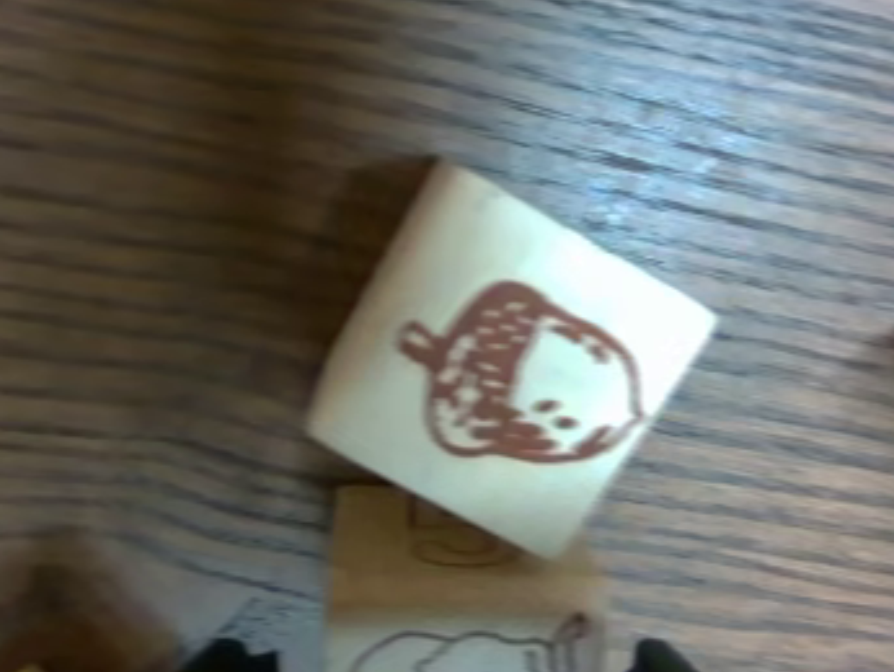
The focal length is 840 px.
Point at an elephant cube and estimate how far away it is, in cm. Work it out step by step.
Position in the image: (463, 644)
Opposite edges: (326, 646), (600, 651)
Size in the image = sqrt((600 - 326)**2 + (651 - 646)**2) = 274 px
Real size ~ 3.0 cm
Depth = focal length * real size / size in the image = 840 * 3.0 / 274 = 9.2 cm
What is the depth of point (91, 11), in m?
0.102
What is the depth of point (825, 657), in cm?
13.0
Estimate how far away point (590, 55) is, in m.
0.105
